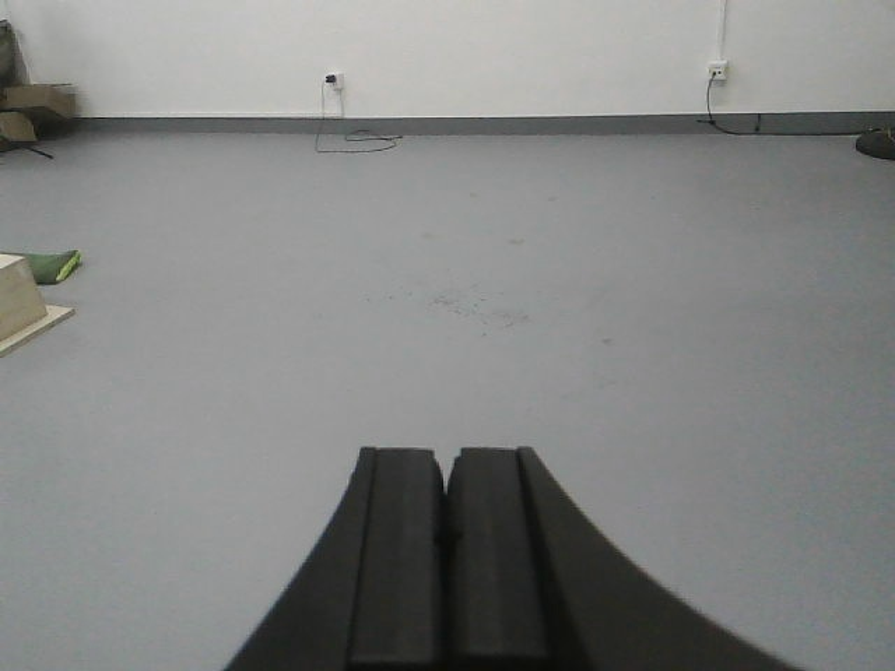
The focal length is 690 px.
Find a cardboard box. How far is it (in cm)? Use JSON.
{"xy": [42, 104], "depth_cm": 458.4}
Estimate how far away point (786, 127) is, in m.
3.35
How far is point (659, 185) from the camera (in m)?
2.86
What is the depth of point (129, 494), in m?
1.48
